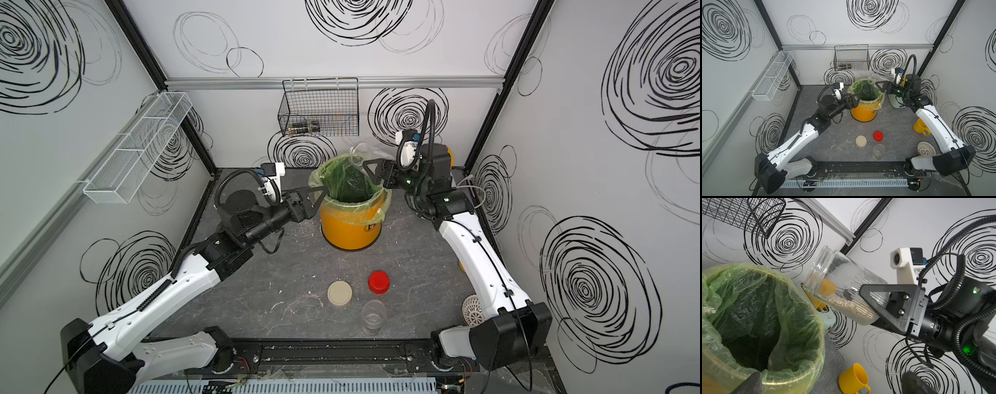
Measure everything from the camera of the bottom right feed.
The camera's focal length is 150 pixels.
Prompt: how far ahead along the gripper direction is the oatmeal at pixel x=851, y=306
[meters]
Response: 0.127 meters

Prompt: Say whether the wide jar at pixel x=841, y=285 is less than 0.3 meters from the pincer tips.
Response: yes

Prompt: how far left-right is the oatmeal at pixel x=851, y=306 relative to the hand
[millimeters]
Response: 29 millimeters right

